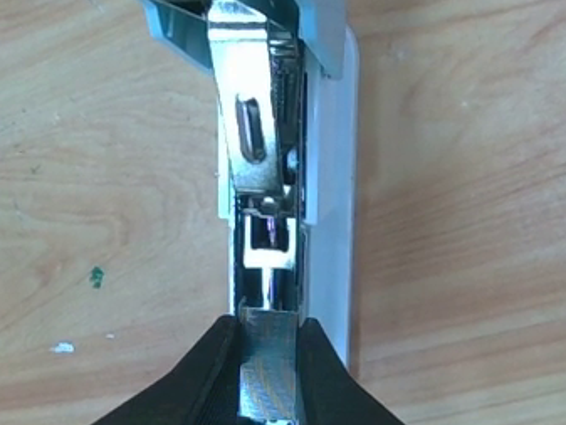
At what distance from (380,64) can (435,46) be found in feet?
0.04

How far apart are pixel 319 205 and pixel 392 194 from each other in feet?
0.11

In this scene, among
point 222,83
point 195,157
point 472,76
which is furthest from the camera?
point 195,157

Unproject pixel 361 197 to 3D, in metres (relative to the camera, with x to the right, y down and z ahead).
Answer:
(0.019, -0.004, 0.173)

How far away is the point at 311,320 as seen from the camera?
141 millimetres

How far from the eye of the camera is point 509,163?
163 mm

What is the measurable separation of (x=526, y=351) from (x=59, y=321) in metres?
0.12

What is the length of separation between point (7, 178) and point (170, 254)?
0.162 ft

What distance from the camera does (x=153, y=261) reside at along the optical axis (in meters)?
0.19

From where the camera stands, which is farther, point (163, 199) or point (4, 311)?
point (4, 311)

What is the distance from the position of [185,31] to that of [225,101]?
0.044 feet

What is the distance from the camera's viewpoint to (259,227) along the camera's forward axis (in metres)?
0.14

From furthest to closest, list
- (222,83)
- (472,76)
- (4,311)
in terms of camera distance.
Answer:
(4,311), (472,76), (222,83)

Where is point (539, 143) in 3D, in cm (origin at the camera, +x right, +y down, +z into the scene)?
(5.8, -1.5, 16.1)

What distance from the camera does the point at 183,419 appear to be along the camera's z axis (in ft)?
0.29

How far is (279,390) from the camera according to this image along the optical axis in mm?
138

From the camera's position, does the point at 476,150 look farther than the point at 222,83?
Yes

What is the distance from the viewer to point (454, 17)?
15.9 cm

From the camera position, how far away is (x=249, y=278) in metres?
0.14

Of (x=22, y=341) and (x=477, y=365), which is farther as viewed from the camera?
(x=22, y=341)

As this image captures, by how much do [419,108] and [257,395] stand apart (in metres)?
0.07

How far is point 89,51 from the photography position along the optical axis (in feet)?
0.59

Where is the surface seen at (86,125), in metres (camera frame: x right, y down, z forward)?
(-0.050, -0.022, 0.186)
